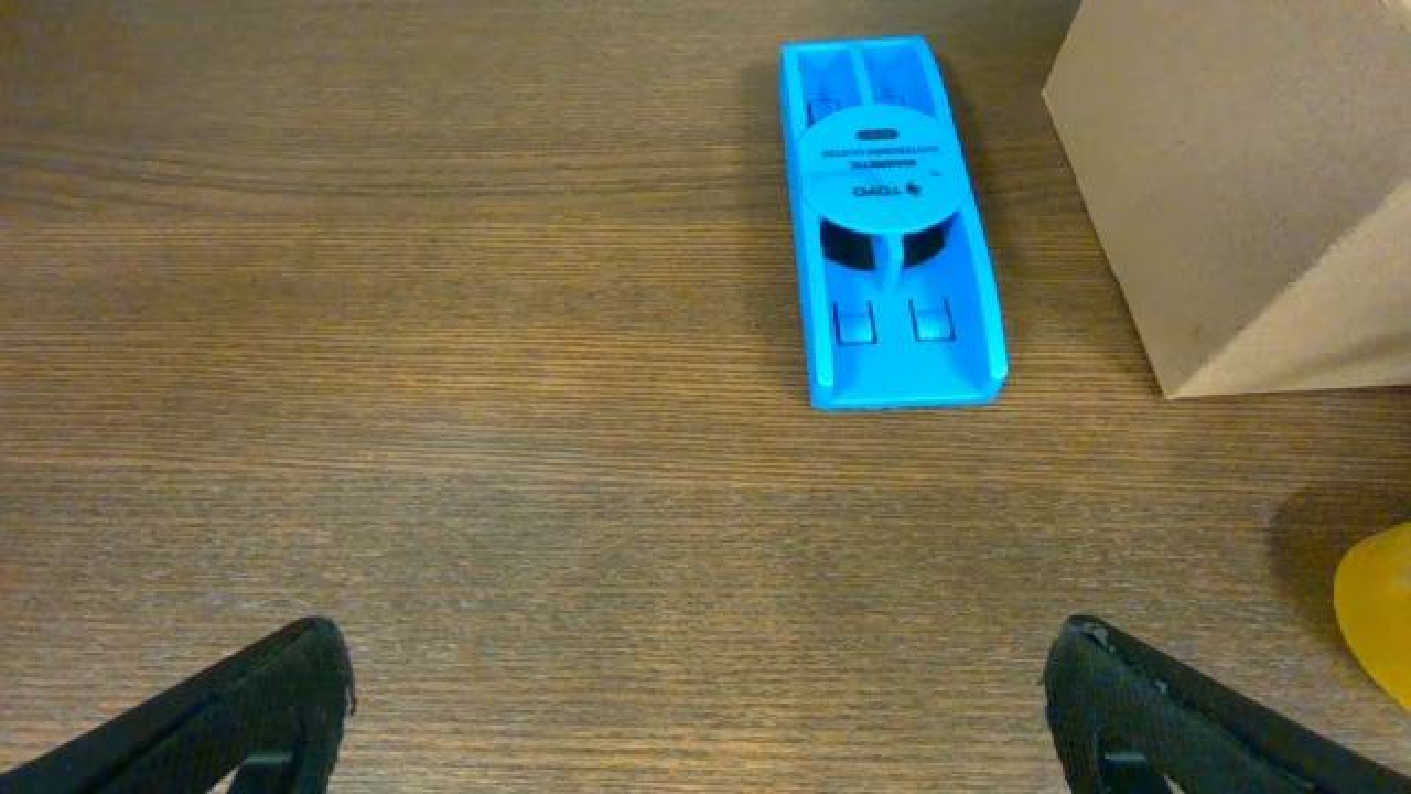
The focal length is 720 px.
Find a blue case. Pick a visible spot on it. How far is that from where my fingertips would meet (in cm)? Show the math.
Where the fingertips would meet: pixel (700, 652), depth ~ 9.5 cm
Blue case: pixel (905, 327), depth ~ 20.6 cm
Ahead = object depth - fingertip depth = 20.6 - 9.5 = 11.1 cm
Right of the fingertips ~ 5.8 cm
Down from the fingertips ~ -5.4 cm
Straight-line distance = sqrt(ahead**2 + right**2 + down**2) = sqrt(11.1**2 + 5.8**2 + (-5.4)**2) = 13.6 cm
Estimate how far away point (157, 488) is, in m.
0.203
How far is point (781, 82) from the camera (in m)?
0.250
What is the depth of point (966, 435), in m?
0.201
